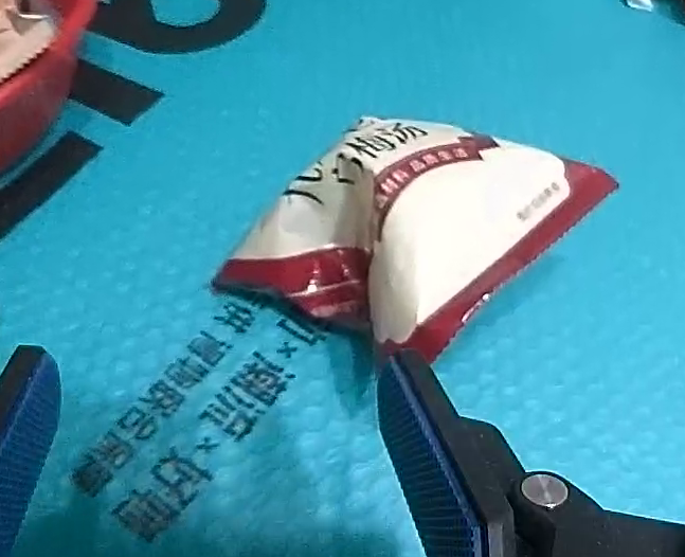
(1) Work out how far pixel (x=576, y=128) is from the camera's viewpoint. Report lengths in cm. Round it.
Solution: Roughly 27 centimeters.
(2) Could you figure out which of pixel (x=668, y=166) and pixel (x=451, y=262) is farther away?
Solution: Looks like pixel (x=668, y=166).
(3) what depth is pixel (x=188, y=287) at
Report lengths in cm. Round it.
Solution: 22 centimeters.
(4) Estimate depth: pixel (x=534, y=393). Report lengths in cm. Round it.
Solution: It's about 20 centimeters away.
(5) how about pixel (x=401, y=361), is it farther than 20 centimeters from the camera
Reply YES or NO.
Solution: NO.
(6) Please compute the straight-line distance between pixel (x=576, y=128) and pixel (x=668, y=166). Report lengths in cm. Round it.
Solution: About 4 centimeters, straight-line.
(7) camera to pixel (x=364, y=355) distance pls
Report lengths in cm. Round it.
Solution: I'd estimate 21 centimeters.
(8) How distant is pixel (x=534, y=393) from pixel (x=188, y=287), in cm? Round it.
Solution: roughly 12 centimeters
